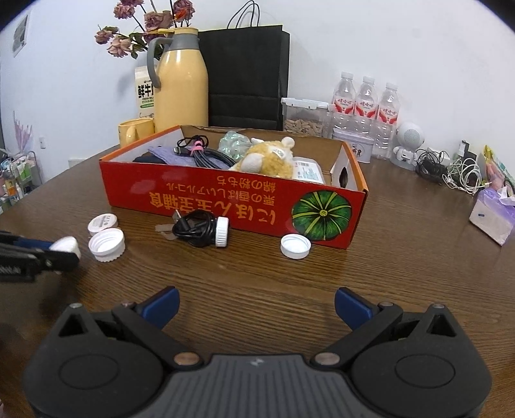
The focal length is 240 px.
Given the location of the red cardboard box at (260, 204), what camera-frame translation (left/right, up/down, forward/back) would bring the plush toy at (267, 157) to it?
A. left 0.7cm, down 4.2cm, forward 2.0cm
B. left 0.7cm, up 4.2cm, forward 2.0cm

A

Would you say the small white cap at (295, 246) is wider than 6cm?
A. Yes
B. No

B

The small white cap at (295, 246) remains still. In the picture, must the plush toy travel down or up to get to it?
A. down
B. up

A

